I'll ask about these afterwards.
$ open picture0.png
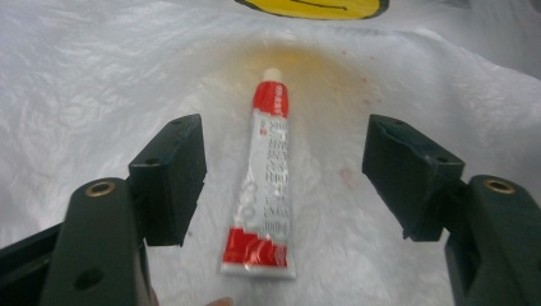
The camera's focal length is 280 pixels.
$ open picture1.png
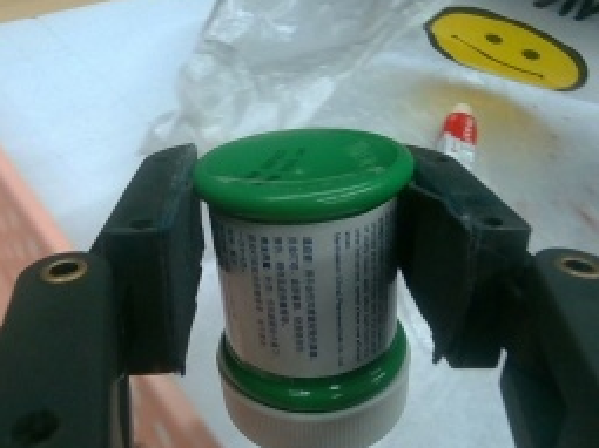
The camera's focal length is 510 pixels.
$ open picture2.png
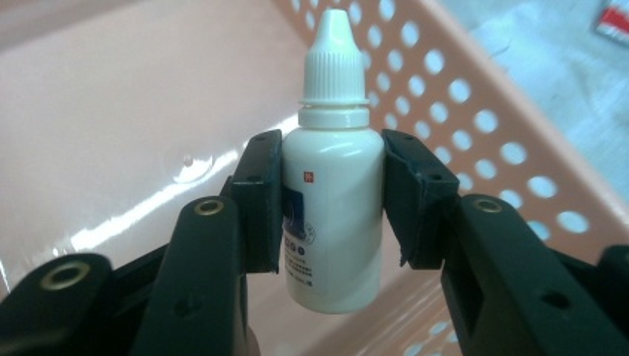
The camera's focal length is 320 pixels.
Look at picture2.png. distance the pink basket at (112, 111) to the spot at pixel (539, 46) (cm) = 28
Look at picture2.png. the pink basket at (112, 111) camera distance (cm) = 18
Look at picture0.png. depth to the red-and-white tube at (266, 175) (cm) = 15
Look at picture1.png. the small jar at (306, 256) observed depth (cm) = 8
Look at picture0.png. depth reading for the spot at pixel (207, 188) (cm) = 15
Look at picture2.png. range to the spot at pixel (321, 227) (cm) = 8
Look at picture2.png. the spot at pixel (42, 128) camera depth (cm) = 17
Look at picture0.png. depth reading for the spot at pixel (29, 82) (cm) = 17
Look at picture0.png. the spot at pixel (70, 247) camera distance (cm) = 5
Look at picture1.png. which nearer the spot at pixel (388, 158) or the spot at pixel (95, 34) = spot at pixel (388, 158)
